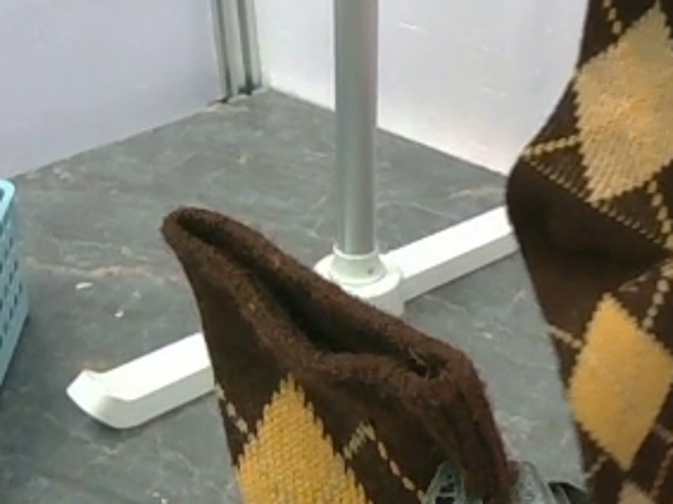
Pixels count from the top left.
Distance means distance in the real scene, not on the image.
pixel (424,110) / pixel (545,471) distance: 46 centimetres
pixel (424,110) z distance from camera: 92 centimetres
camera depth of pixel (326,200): 81 centimetres
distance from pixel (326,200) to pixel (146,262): 15 centimetres
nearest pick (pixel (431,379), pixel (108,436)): pixel (431,379)
